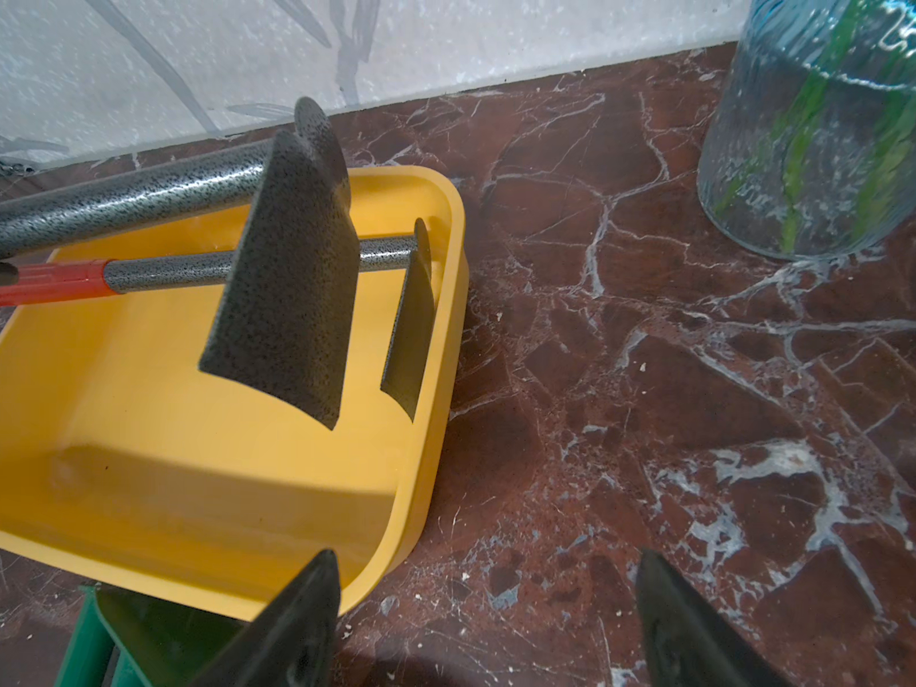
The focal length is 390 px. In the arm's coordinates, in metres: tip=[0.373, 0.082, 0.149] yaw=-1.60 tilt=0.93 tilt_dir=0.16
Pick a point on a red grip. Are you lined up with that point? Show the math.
Red grip: pixel (52, 282)
Going straight down, the gripper lands at: (545, 554)
Offset right in the picture ≈ -0.331 m
Offset up in the picture ≈ 0.157 m
Picture right, in the arm's axes = (cos(yaw), sin(yaw)) = (cos(-1.60), sin(-1.60)) = (-0.029, -1.000)
Picture up, in the arm's axes = (-sin(yaw), cos(yaw)) = (1.000, -0.029)
Move = offset right × picture right + offset up × picture up = -0.331 × (-0.029, -1.000) + 0.157 × (1.000, -0.029) = (0.167, 0.326) m
Target = tip + move = (0.373, 0.082) + (0.167, 0.326) = (0.540, 0.408) m
Length of the move = √(0.167² + 0.326²) = 0.366 m
Lined up (within 0.02 m)? 0.366 ≥ 0.02, so no
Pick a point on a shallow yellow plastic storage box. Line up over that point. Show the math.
Shallow yellow plastic storage box: pixel (128, 468)
Going straight down, the gripper lands at: (545, 554)
Offset right in the picture ≈ -0.323 m
Offset up in the picture ≈ 0.052 m
Picture right, in the arm's axes = (cos(yaw), sin(yaw)) = (cos(-1.60), sin(-1.60)) = (-0.029, -1.000)
Picture up, in the arm's axes = (-sin(yaw), cos(yaw)) = (1.000, -0.029)
Move = offset right × picture right + offset up × picture up = -0.323 × (-0.029, -1.000) + 0.052 × (1.000, -0.029) = (0.061, 0.321) m
Target = tip + move = (0.373, 0.082) + (0.061, 0.321) = (0.434, 0.403) m
Length of the move = √(0.061² + 0.321²) = 0.327 m
Already lined up (within 0.02 m)? 0.327 ≥ 0.02, so no
